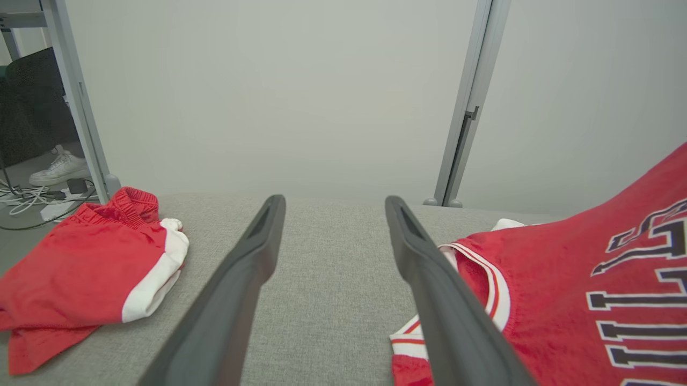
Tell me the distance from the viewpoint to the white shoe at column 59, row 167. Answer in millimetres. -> 1150 millimetres.
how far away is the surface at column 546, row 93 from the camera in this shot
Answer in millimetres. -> Looks like 623 millimetres.
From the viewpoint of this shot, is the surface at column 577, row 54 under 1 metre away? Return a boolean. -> true
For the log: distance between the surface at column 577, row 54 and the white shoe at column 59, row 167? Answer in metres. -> My estimate is 1.942 metres.
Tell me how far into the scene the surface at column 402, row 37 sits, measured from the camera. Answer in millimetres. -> The depth is 594 millimetres.
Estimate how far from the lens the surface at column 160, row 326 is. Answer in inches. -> It's about 8.8 inches away.
